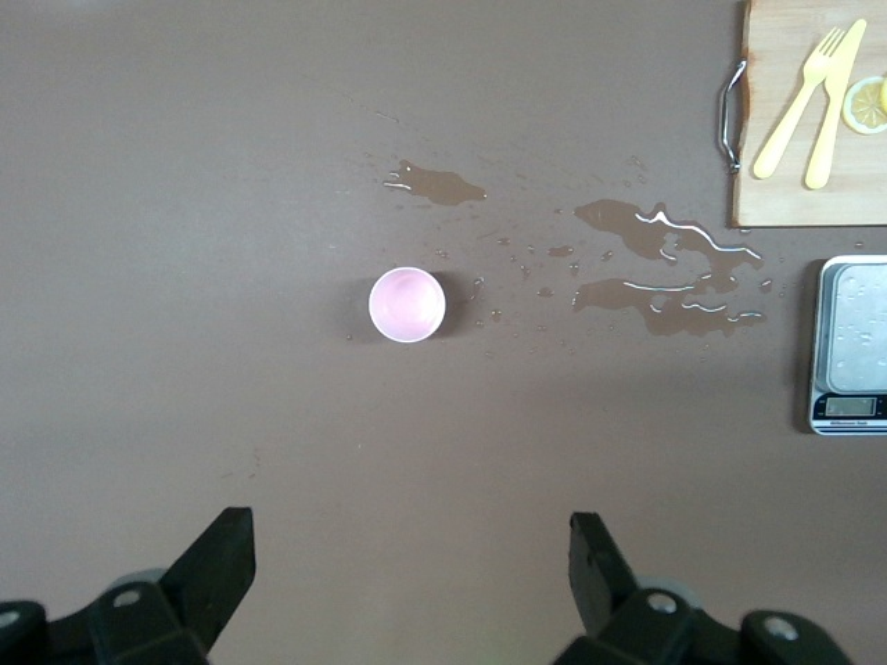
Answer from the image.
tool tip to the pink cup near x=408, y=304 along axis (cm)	42.8
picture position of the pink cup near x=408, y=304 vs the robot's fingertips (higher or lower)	higher
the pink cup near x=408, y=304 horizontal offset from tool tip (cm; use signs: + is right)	-3.4
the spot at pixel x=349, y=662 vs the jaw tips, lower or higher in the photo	lower
